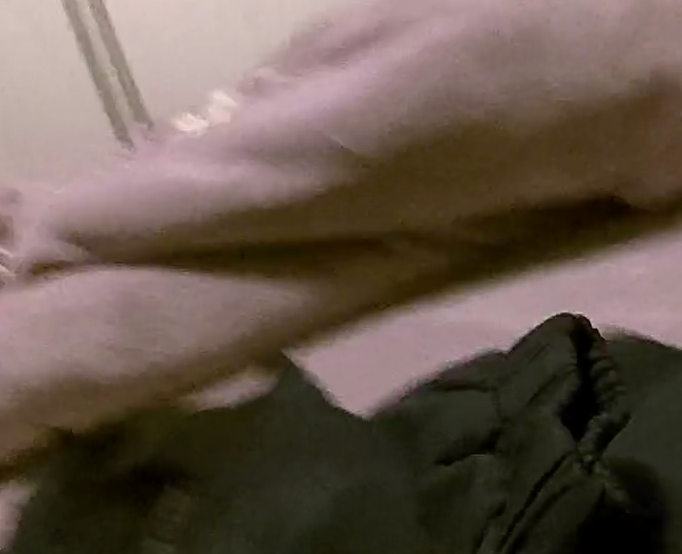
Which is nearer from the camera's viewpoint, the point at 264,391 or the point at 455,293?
the point at 264,391

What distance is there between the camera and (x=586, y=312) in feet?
1.32

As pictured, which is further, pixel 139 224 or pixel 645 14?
pixel 139 224

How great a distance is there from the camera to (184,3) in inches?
73.63

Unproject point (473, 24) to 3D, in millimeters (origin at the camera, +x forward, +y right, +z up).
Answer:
(447, 74, 155)

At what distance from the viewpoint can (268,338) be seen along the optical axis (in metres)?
0.51

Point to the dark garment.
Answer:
[326, 510]

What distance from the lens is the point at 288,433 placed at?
14.33 inches

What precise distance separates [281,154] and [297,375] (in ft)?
0.52

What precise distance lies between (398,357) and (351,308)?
0.07 metres

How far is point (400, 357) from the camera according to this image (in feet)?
1.46

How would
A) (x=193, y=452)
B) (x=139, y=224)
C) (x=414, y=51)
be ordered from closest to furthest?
(x=193, y=452)
(x=414, y=51)
(x=139, y=224)

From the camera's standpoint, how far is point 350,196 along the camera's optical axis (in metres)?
0.48

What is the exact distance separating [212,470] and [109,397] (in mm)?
177

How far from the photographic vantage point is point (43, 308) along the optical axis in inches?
21.69

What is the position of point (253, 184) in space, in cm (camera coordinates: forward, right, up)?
(49.6, -5.8, 6.0)

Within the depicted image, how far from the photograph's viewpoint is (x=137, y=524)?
0.38 m

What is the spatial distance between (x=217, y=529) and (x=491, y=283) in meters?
0.25
